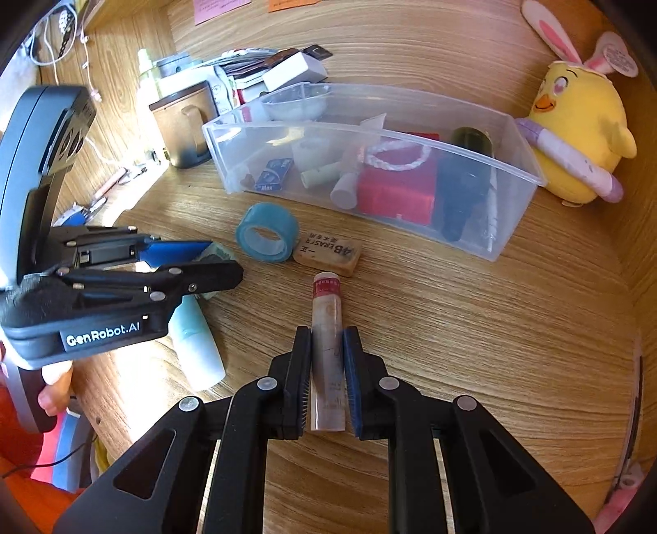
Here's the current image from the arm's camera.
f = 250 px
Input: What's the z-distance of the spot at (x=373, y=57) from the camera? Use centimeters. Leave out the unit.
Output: 27.1
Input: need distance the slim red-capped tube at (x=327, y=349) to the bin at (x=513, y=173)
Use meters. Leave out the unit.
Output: 0.132
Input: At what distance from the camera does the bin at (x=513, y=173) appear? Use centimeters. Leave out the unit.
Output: 9.9
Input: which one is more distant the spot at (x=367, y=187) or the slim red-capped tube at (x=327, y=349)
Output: spot at (x=367, y=187)
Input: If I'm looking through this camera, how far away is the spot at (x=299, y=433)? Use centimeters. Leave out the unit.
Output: 6.2
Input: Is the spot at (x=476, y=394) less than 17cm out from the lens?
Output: Yes.
